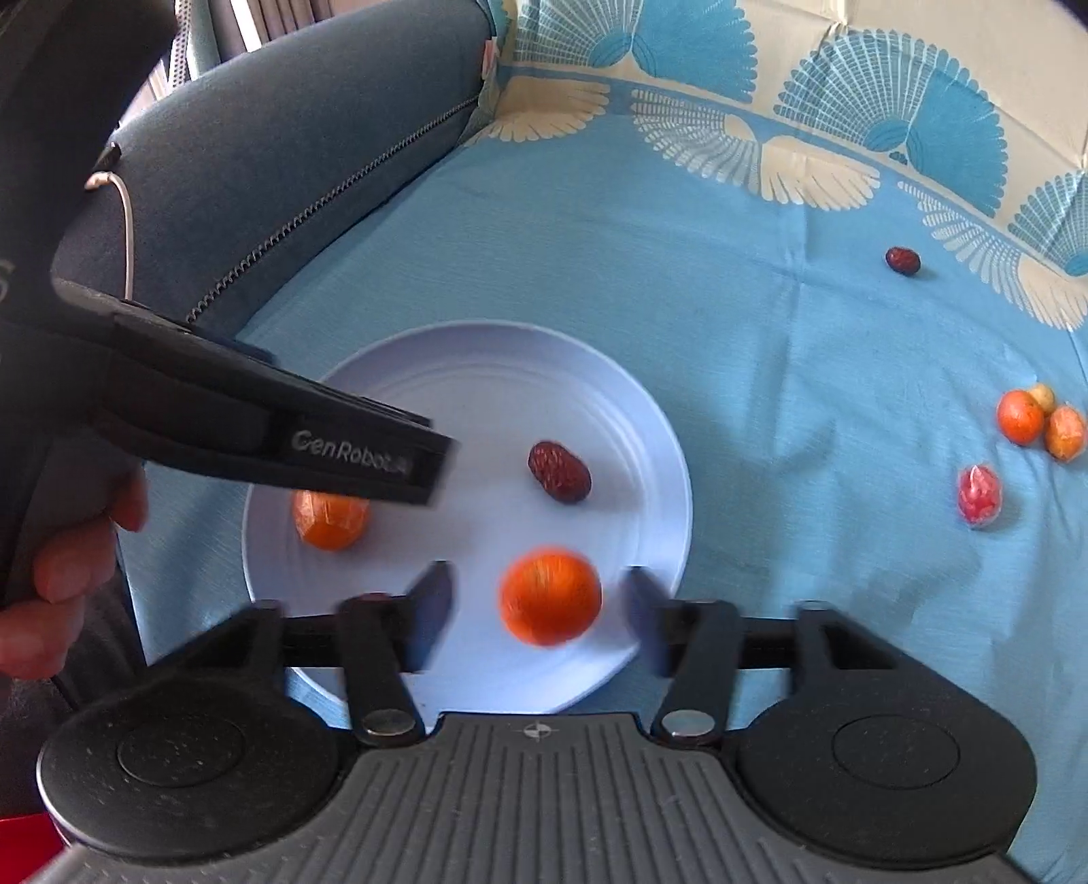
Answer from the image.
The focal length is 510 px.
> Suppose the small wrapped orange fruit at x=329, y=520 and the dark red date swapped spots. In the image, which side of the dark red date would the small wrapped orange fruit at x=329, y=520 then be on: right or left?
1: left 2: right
2
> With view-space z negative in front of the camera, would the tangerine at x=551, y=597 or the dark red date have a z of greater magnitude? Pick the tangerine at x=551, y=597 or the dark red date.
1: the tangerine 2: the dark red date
2
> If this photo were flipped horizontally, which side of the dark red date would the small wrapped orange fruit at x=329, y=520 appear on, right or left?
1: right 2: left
1
